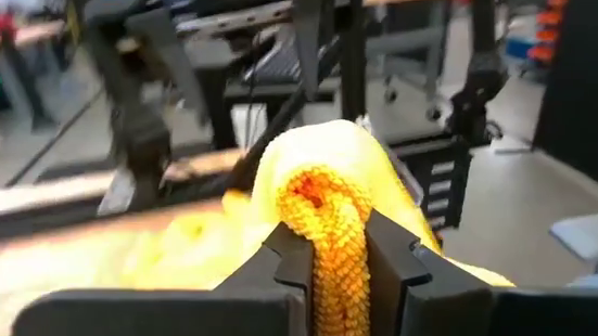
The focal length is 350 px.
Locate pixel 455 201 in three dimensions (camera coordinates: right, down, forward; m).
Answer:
(0.318, 0.067, 0.720)

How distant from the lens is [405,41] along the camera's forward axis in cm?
256.7

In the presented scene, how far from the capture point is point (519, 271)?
4.887ft

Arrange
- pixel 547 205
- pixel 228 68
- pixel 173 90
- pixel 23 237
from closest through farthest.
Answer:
pixel 173 90
pixel 23 237
pixel 228 68
pixel 547 205

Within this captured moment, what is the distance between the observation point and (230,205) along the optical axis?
21.82 inches

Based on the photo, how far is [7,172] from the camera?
9.007 feet

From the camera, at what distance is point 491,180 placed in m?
2.11

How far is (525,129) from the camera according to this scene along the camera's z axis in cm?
263.4

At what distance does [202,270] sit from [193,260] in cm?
2.2

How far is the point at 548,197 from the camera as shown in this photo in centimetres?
190.5

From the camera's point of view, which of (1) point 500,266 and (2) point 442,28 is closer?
(1) point 500,266

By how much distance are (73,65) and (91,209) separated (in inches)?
214.04

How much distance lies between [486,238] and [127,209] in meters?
1.64

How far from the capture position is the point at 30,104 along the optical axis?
340.9 cm

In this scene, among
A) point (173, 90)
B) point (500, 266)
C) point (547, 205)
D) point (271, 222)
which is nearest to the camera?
point (271, 222)

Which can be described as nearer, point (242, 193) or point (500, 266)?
point (242, 193)

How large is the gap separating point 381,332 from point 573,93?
2478 millimetres

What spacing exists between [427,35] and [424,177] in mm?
2254

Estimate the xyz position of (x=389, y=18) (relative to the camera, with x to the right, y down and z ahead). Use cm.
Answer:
(65.2, -108.3, 252.4)

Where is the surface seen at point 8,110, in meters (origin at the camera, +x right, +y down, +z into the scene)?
(-3.267, -0.652, 3.859)

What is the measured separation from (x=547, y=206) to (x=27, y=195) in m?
2.17

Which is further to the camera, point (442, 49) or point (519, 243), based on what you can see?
point (442, 49)

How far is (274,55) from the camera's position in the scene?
3.681 feet
